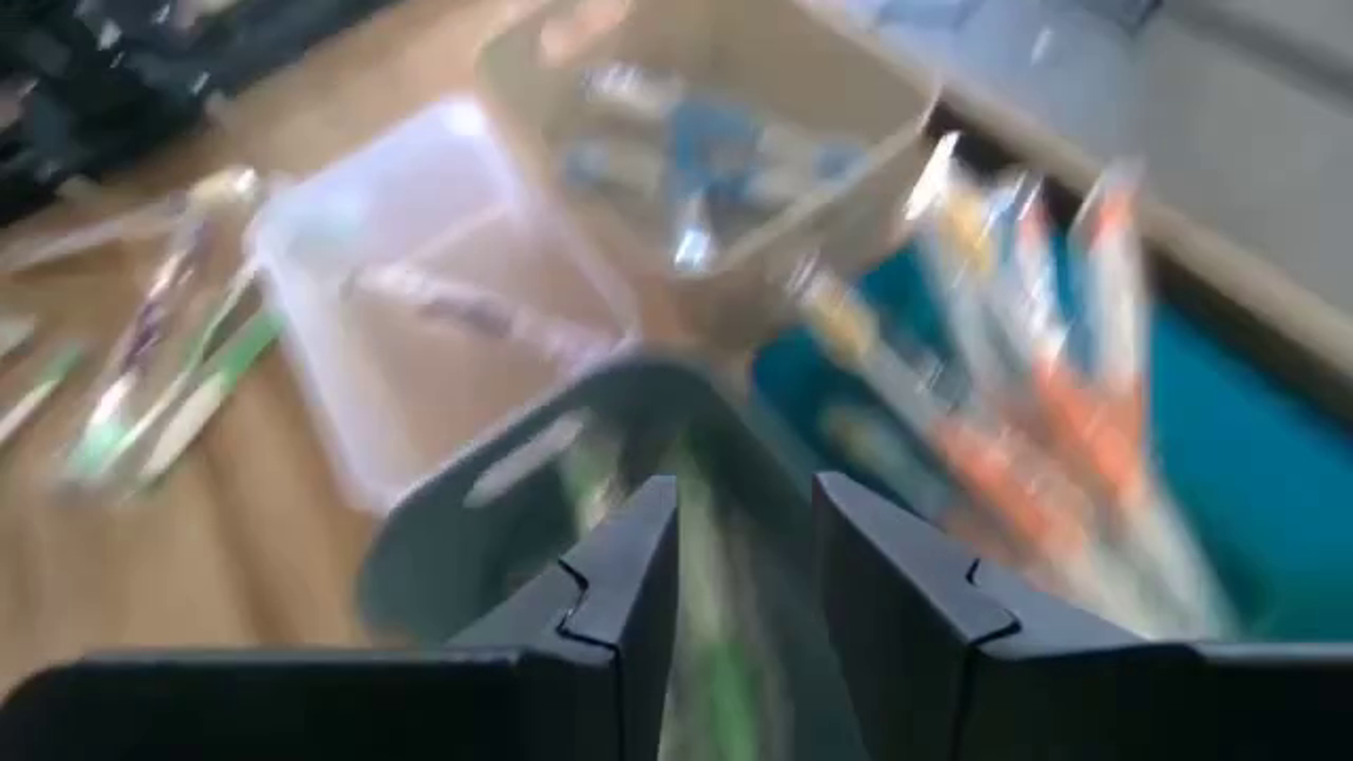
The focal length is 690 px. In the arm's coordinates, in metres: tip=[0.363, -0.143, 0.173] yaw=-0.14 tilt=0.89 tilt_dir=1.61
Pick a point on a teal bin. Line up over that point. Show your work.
Teal bin: pixel (476, 540)
Where the gripper would land: (818, 653)
Error right in the picture ≈ -0.122 m
Error up in the picture ≈ 0.036 m
Picture right, in the arm's axes = (cos(yaw), sin(yaw)) = (cos(-0.14), sin(-0.14)) = (0.990, -0.140)
Picture up, in the arm's axes = (-sin(yaw), cos(yaw)) = (0.140, 0.990)
Move = error right · picture right + error up · picture up = -0.122 · (0.990, -0.140) + 0.036 · (0.140, 0.990) = (-0.116, 0.053) m
Target = tip + move = (0.363, -0.143) + (-0.116, 0.053) = (0.247, -0.090) m
Distance to move = √((-0.116)² + 0.053²) = 0.128 m
Lined up already (within 0.02 m)? 0.128 ≥ 0.02, so no
